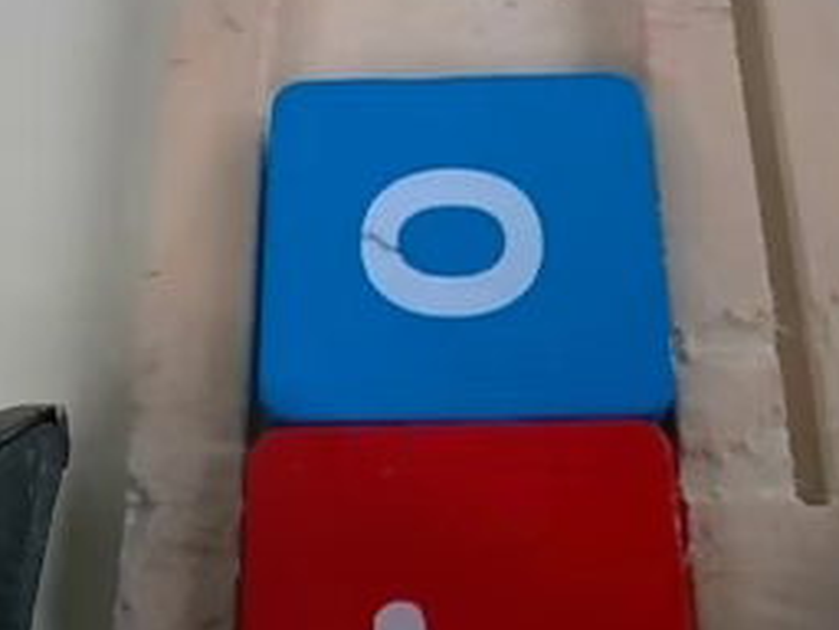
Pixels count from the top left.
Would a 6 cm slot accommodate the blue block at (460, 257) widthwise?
yes
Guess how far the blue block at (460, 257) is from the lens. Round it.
About 10 cm.
